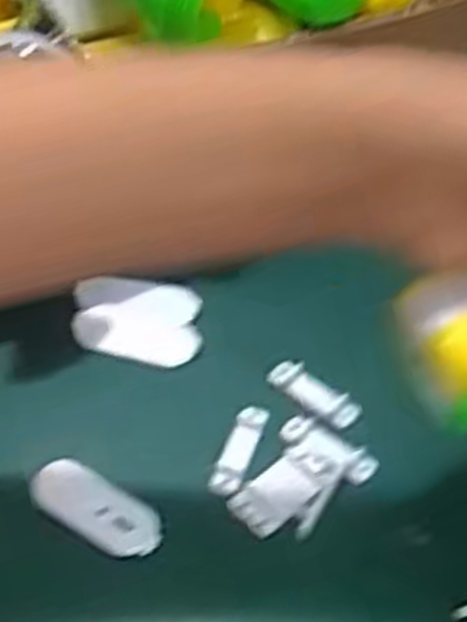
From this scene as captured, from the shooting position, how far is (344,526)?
388 millimetres

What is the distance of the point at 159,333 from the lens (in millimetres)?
439

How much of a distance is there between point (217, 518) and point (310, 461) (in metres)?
0.042

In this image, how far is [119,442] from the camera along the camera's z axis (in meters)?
0.406

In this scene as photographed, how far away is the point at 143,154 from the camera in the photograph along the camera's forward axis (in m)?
0.266

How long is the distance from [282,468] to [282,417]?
0.073 feet

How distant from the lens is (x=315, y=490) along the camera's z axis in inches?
15.60

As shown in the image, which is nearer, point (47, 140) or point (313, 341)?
point (47, 140)

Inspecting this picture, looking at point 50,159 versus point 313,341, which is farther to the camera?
point 313,341

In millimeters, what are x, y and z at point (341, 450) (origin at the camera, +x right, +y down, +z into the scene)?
(41, 52, 406)

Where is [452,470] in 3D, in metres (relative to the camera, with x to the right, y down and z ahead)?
(0.082, 0.060, 0.402)

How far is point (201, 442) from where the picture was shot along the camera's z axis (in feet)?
1.331

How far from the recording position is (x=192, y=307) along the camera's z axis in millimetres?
447

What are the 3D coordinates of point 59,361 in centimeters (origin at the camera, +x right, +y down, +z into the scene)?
(-6.9, 2.0, 43.1)

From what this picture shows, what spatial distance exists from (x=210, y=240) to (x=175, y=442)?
5.42 inches

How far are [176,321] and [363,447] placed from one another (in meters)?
0.093

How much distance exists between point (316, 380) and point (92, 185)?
179 mm

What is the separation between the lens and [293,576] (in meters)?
0.378

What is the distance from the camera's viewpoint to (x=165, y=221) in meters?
0.274

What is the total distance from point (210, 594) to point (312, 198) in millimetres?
163
